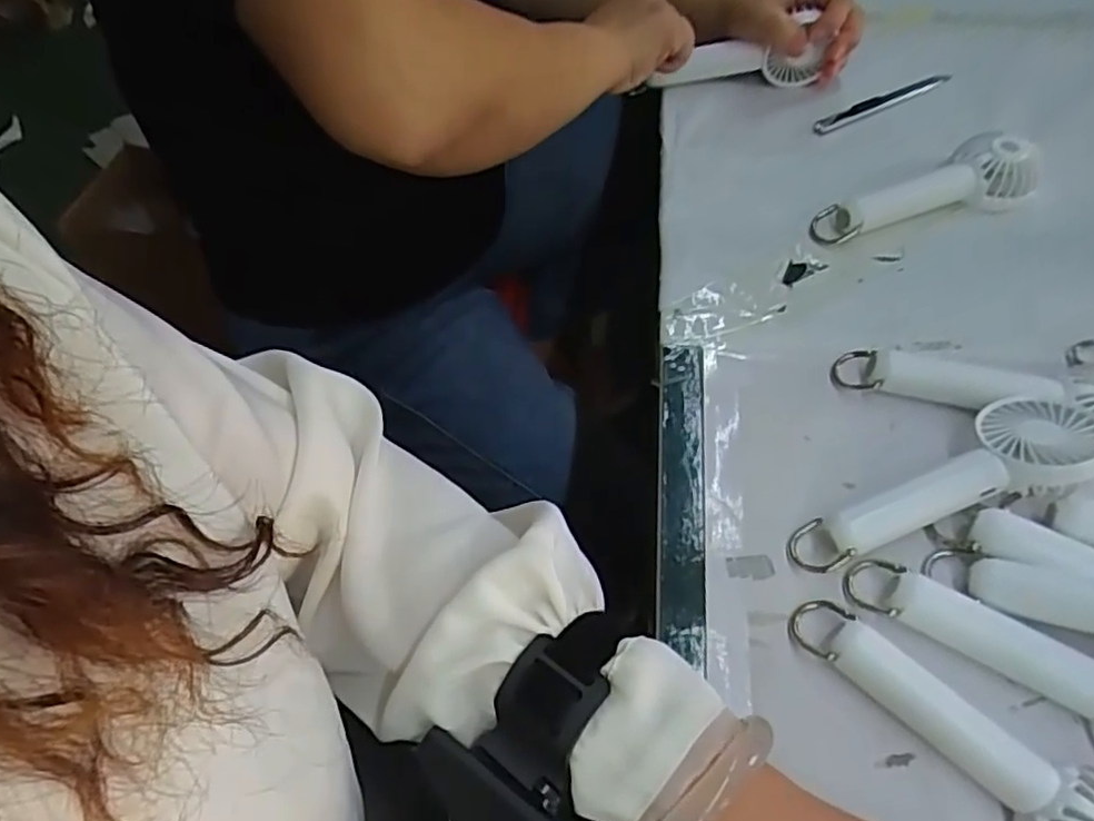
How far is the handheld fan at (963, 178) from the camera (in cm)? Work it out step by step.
Edges: (814, 216), (1038, 168)
Actual span ≈ 15.9 cm
Span in pixels = √((1038 − 814)² + (216 − 168)²) = 229 px
Focal length ≈ 710 px
Depth = focal length × actual span ÷ span in pixels = 710 × 15.9 ÷ 229 = 49.3 cm
